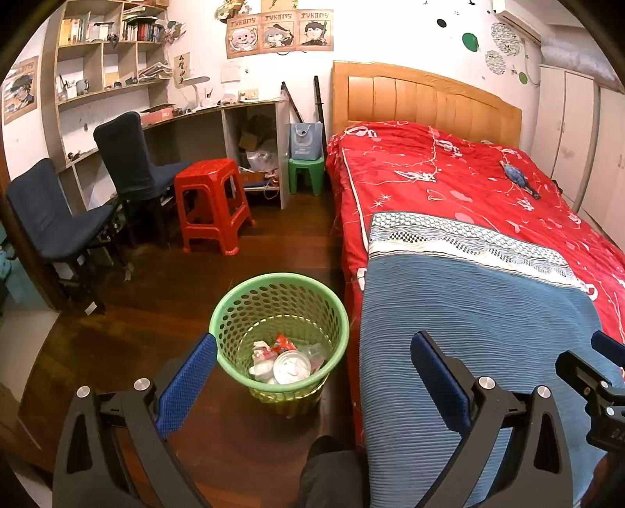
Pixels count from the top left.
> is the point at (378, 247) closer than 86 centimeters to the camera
Yep
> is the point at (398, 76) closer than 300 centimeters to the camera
Yep
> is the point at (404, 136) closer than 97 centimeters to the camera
Nope
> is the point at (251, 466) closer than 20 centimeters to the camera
Nope
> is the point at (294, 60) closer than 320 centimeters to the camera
Yep
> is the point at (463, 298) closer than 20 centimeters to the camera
Nope
